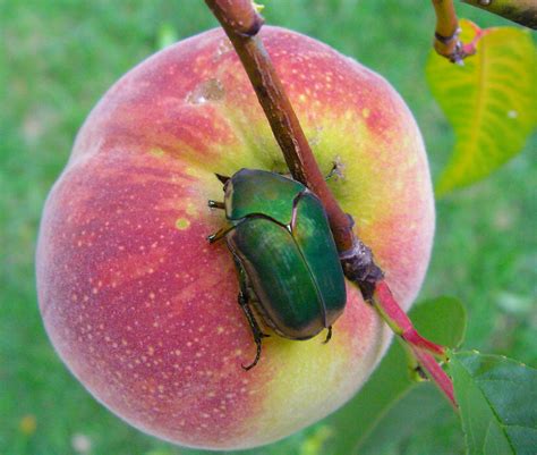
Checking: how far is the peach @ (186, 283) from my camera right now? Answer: 14.1 centimeters.
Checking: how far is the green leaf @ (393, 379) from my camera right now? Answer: 17.5 centimeters.
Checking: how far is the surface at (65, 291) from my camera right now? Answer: 15.0 centimeters.
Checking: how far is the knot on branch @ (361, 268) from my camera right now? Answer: 14.6 centimeters.
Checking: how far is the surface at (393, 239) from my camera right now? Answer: 15.7 centimeters.
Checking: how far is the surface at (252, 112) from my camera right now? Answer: 14.9 centimeters.
